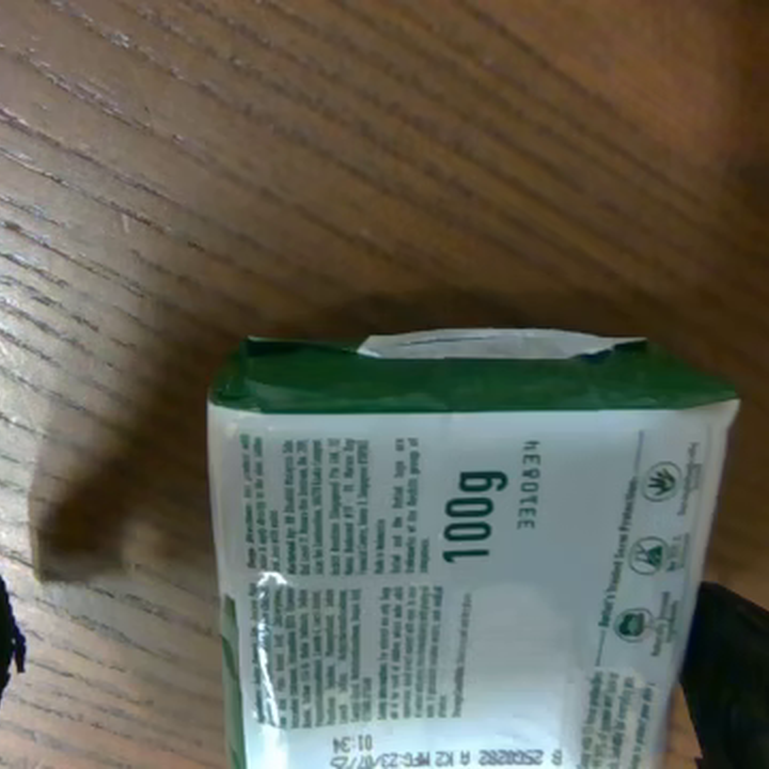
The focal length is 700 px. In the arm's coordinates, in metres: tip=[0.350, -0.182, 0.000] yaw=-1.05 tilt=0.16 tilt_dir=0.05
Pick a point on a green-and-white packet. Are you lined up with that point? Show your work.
Green-and-white packet: at (466, 473)
Spot straight below the gripper: (334, 635)
Gap right in the picture ≈ 0.011 m
Gap up in the picture ≈ 0.032 m
Picture right, in the arm's axes = (cos(yaw), sin(yaw)) = (cos(-1.05), sin(-1.05)) = (0.498, -0.867)
Picture up, in the arm's axes = (-sin(yaw), cos(yaw)) = (0.867, 0.498)
Move = gap right · picture right + gap up · picture up = 0.011 · (0.498, -0.867) + 0.032 · (0.867, 0.498) = (0.033, 0.006) m
Goal = tip + move = (0.350, -0.182) + (0.033, 0.006) = (0.383, -0.176) m
Length of the move = √(0.033² + 0.006²) = 0.034 m
Lined up (within 0.02 m)? 0.034 ≥ 0.02, so no
